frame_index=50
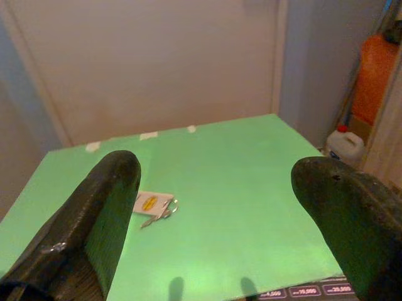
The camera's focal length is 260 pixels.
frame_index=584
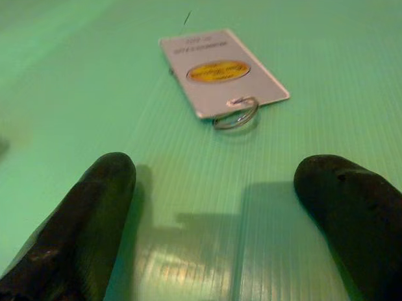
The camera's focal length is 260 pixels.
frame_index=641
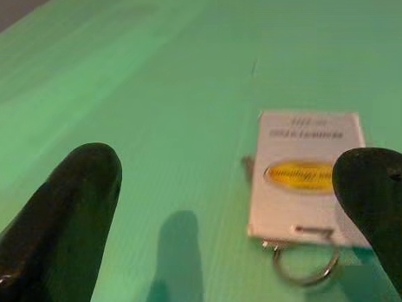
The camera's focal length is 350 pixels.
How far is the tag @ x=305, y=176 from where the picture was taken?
The camera is 15 centimetres from the tag @ x=305, y=176.

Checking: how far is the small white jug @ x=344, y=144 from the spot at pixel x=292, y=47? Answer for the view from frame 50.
Just about 45 centimetres.

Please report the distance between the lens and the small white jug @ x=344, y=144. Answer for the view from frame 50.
The depth is 104 centimetres.

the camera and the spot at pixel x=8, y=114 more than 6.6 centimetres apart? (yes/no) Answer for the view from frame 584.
Yes.

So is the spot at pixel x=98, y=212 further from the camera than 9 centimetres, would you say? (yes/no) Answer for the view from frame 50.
No.

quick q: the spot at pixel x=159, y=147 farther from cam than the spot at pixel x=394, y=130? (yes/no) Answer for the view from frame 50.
No.

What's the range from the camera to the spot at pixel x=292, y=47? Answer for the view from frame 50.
About 97 centimetres.

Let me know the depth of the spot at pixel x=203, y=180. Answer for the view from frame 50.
Its depth is about 47 centimetres.

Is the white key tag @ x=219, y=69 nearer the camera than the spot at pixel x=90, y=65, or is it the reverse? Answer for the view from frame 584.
It looks like the white key tag @ x=219, y=69 is nearer.

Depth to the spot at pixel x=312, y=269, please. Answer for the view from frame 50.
Estimated at 31 centimetres.

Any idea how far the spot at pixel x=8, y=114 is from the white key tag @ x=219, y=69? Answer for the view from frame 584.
Straight line: 12 centimetres.

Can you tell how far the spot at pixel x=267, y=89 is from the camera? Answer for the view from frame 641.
22 centimetres from the camera.

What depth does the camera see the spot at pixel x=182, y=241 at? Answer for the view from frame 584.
Estimated at 9 centimetres.

